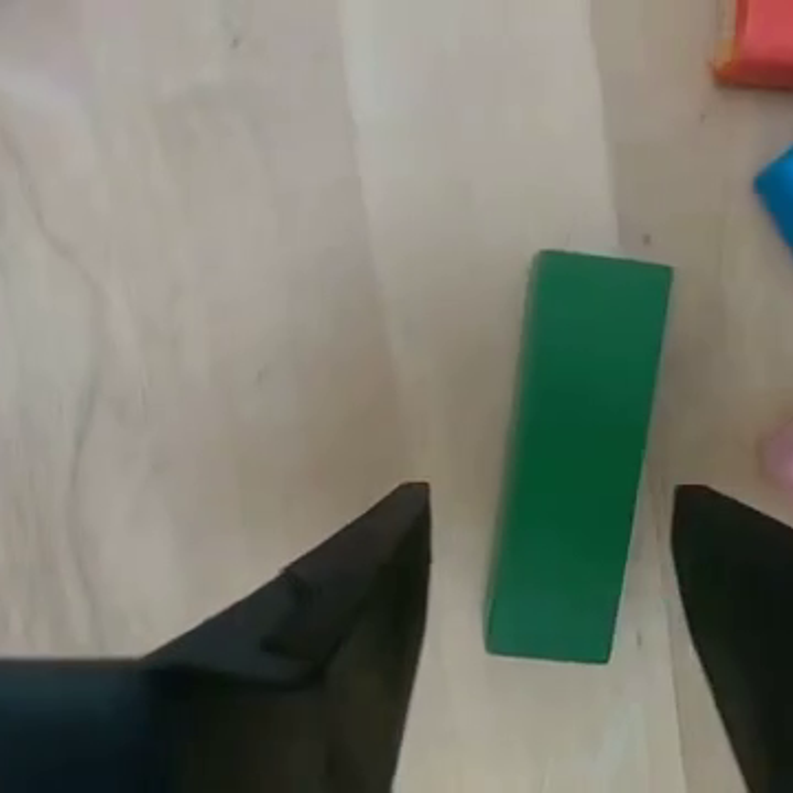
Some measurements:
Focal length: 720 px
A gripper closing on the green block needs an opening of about 22 mm.
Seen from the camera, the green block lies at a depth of 116 mm.
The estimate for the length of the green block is 69 mm.
